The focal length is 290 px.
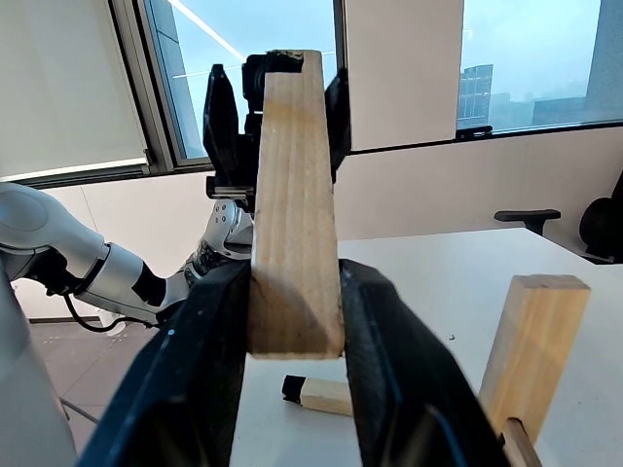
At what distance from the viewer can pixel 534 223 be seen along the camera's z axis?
1209 mm

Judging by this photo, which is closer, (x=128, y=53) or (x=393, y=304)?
(x=393, y=304)

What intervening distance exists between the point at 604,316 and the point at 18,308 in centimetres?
74.1

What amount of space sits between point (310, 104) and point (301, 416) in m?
0.348

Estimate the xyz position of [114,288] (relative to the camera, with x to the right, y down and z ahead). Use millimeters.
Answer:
(-199, 40, 312)

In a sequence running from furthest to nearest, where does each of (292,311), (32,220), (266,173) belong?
(32,220) > (266,173) > (292,311)

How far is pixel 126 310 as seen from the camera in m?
0.331

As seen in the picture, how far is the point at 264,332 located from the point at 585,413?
0.435 metres

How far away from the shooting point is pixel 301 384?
1.246ft

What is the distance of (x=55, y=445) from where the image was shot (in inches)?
9.82

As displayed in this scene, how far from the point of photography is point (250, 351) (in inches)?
3.23

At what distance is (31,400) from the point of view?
0.230 meters

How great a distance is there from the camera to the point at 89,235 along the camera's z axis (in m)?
0.300

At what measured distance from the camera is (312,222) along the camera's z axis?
10.0 centimetres

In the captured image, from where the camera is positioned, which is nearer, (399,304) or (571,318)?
(399,304)

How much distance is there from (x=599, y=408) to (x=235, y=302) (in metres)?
0.461

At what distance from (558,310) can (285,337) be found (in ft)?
0.574

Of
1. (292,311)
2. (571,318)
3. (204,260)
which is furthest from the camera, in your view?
(204,260)

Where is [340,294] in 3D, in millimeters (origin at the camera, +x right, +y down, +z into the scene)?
(11, 14, 91)

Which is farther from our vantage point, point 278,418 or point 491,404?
point 278,418

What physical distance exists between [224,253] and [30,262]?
0.543ft

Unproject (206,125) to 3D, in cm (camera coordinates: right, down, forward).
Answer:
(-4.6, -6.0, 14.1)

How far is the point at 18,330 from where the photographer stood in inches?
8.82
